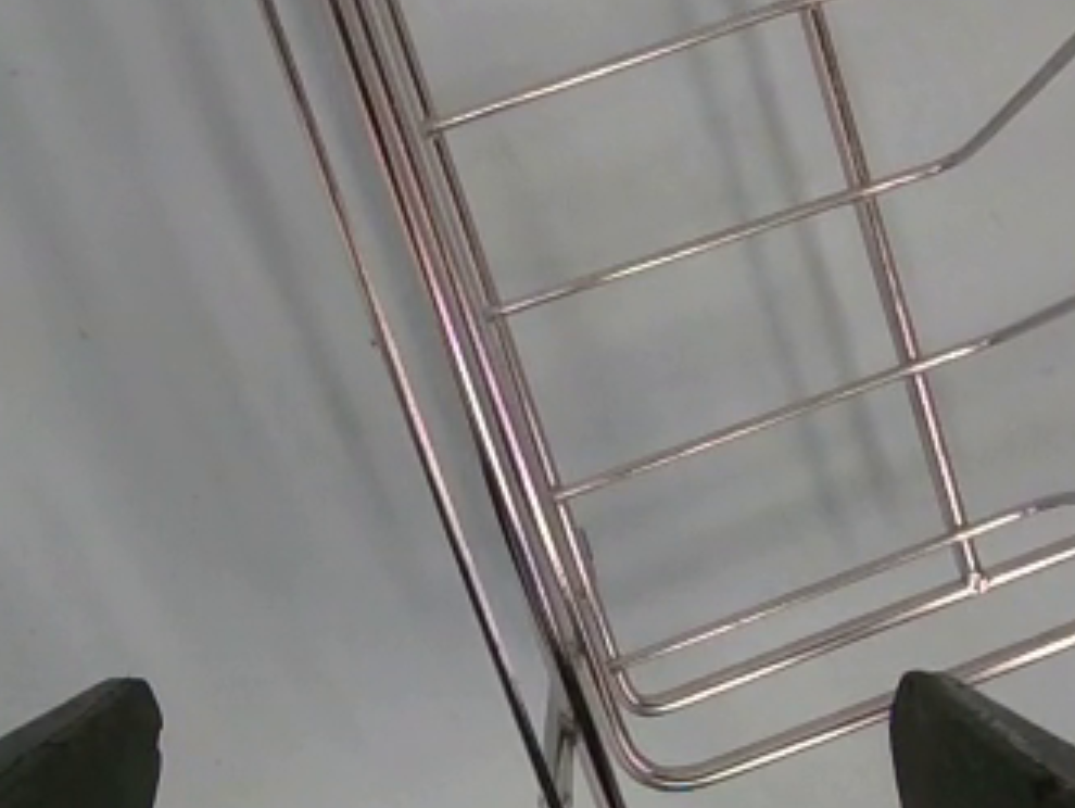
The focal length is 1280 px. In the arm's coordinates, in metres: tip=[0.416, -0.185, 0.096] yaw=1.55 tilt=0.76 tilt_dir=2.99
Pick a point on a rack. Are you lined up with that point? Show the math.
Rack: pixel (643, 663)
Where the gripper would land if lowered straight down: (472, 599)
Gap right in the image ≈ 0.031 m
Gap up in the image ≈ -0.012 m
Image right, in the arm's axes = (cos(yaw), sin(yaw)) = (cos(1.55), sin(1.55)) = (0.021, 1.000)
Image up, in the arm's axes = (-sin(yaw), cos(yaw)) = (-1.000, 0.021)
Move = gap right · image right + gap up · image up = 0.031 · (0.021, 1.000) + (-0.012) · (-1.000, 0.021) = (0.013, 0.031) m
New position = tip + move = (0.416, -0.185) + (0.013, 0.031) = (0.429, -0.154) m
Length of the move = √(0.013² + 0.031²) = 0.034 m
Lined up (within 0.02 m)? 0.034 ≥ 0.02, so no
